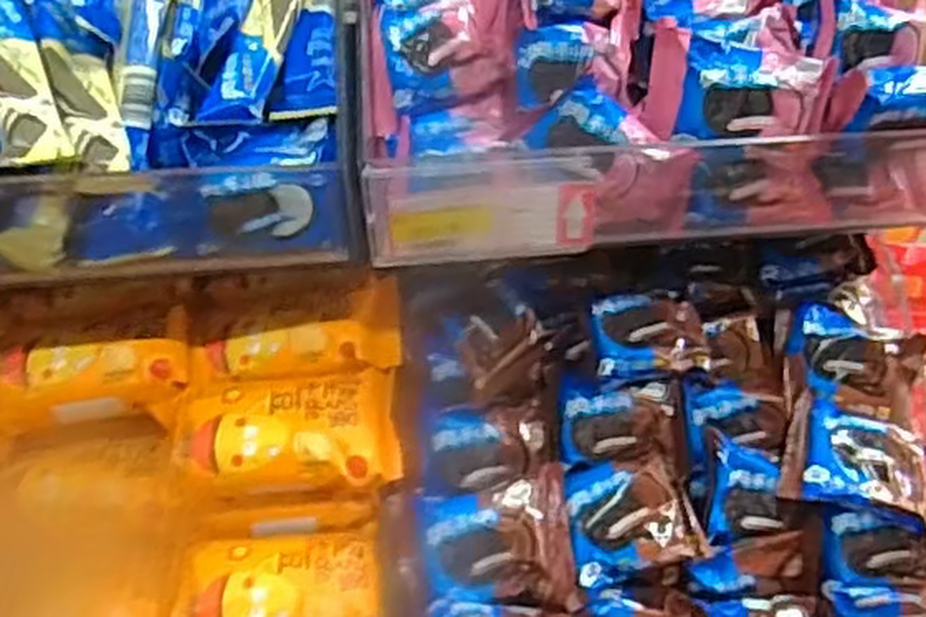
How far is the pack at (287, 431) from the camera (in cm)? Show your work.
Edge pixels: (174, 447), (397, 428)
Physical size ≈ 10.8 cm
Apparent size = √((397 - 174)² + (447 - 428)²) = 224 px
Focal length ≈ 930 px
Depth = focal length · physical size / apparent size = 930 · 10.8 / 224 = 44.8 cm
